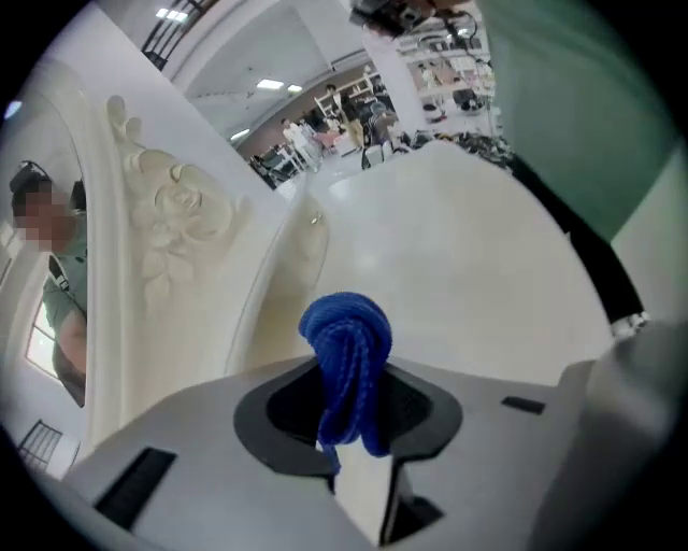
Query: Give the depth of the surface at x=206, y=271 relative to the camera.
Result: It's about 183 millimeters away.
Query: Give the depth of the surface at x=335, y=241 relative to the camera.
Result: It's about 253 millimeters away.
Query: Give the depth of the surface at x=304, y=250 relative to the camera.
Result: It's about 207 millimeters away.
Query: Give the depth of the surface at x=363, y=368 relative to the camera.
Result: It's about 84 millimeters away.
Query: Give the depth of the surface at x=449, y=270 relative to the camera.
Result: It's about 147 millimeters away.
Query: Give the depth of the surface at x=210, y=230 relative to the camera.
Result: It's about 197 millimeters away.
